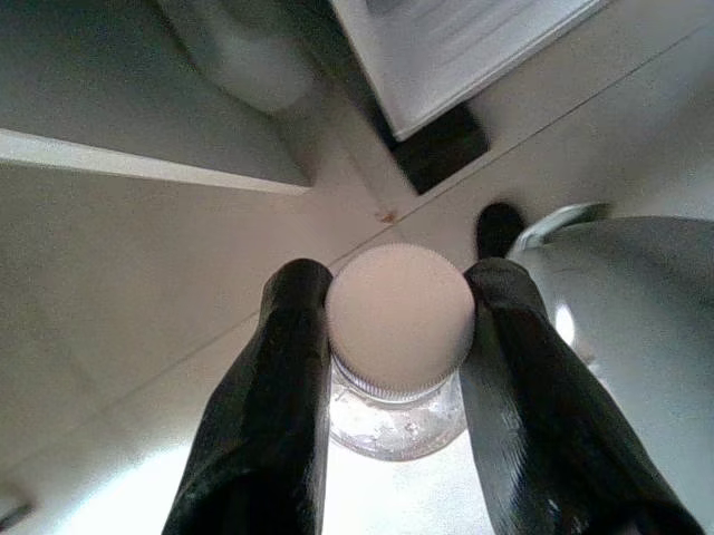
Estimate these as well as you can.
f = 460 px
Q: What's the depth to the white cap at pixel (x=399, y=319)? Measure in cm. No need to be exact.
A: 8
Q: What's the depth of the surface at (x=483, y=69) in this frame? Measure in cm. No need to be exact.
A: 51
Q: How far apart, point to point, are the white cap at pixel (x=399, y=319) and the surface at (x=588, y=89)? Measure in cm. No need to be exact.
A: 64
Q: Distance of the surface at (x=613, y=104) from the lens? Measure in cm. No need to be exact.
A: 59
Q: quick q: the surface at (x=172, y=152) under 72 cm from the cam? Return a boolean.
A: True
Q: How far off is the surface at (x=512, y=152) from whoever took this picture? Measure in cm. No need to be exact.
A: 61
